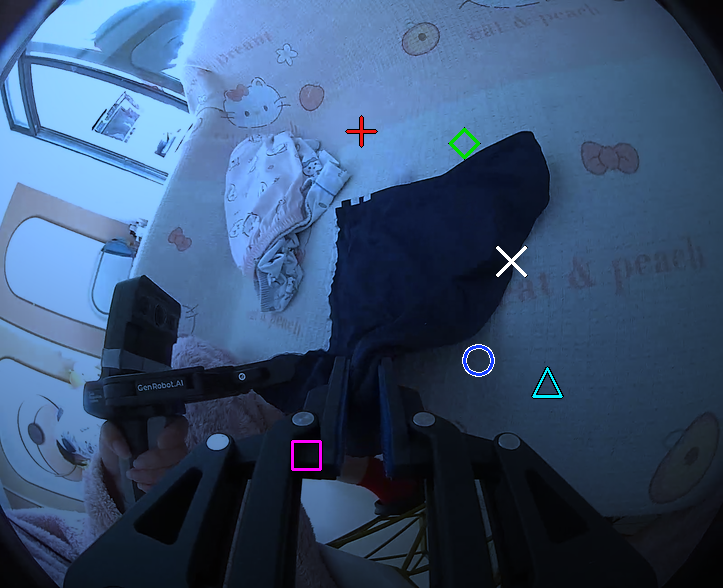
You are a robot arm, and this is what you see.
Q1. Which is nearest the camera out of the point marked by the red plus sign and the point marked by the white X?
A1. The point marked by the white X is nearer the lens.

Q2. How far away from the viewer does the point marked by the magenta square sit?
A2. It's 6.9 cm away.

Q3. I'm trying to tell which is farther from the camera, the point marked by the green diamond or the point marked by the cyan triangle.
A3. the point marked by the green diamond

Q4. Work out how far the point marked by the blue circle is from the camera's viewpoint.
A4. That's 18.8 cm.

